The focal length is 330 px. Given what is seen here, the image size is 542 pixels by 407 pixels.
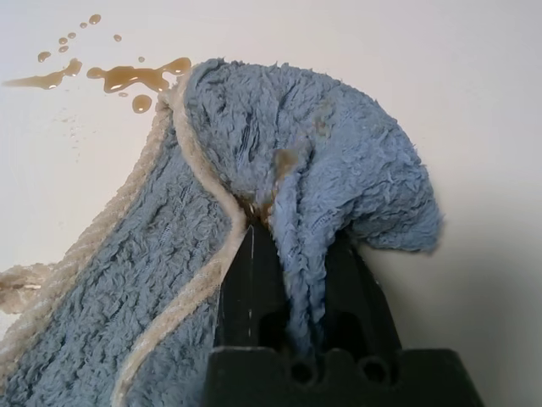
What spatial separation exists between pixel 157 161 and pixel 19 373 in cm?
8.4

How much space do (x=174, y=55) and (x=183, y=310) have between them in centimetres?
12.3

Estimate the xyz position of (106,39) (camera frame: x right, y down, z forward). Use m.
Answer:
(-0.085, -0.086, 0.174)

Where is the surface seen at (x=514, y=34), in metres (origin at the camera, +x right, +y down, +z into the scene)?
(0.102, -0.069, 0.136)

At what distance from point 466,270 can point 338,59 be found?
99 millimetres

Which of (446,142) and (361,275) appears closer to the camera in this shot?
(361,275)

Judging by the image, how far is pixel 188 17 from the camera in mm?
171

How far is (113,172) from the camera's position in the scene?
0.144 m

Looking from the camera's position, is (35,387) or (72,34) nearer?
(35,387)

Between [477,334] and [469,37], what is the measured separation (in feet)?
0.388

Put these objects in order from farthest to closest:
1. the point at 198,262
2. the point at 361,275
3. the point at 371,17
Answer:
the point at 371,17
the point at 198,262
the point at 361,275

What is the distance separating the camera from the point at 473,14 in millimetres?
143

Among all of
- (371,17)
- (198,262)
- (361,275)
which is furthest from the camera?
(371,17)

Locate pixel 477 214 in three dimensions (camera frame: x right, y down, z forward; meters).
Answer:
(0.073, 0.004, 0.114)

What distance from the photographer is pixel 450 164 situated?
0.122m

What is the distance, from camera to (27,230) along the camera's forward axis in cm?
14.1

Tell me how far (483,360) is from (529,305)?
0.023 meters

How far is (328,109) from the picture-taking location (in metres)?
0.100

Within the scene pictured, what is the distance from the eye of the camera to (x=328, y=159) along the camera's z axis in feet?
0.305

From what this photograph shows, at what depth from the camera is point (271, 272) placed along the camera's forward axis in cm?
8.2

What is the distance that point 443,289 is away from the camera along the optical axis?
109 millimetres

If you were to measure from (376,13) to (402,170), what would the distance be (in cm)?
9.9

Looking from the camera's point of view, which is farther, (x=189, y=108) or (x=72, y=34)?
(x=72, y=34)
